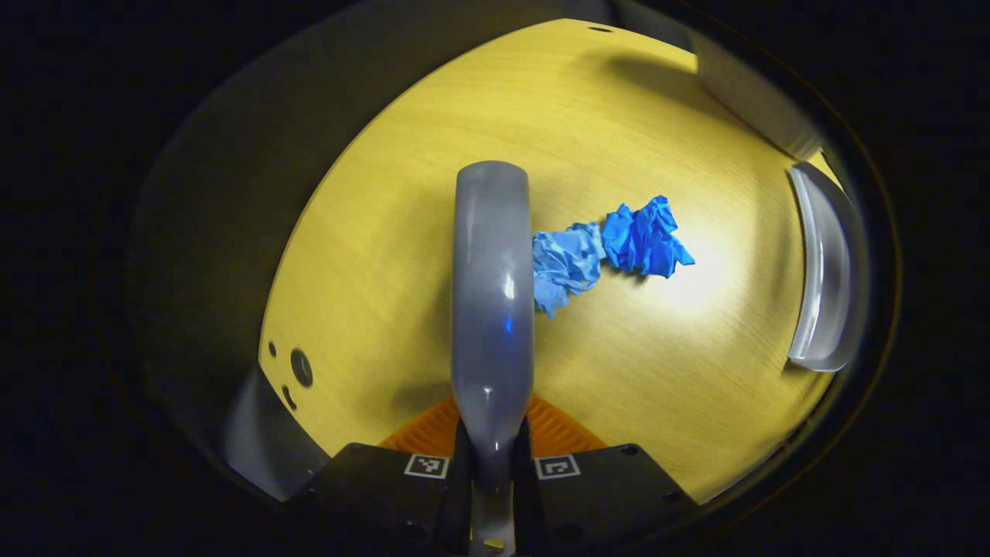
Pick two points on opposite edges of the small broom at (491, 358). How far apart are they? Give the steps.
Physical span ~ 3.6 cm
Endpoints: (452, 358), (533, 358)
Apparent span = 533 - 452 = 81 px
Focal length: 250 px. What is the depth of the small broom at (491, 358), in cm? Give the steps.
Depth = focal length * physical span / apparent span = 250 * 3.6 / 81 = 11.1 cm
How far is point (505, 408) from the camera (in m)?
0.092
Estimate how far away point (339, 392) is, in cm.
19.0
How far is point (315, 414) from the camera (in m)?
0.200
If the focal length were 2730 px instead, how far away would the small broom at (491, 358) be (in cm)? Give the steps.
Depth = focal length * physical span / apparent span = 2730 * 3.6 / 81 = 121.3 cm
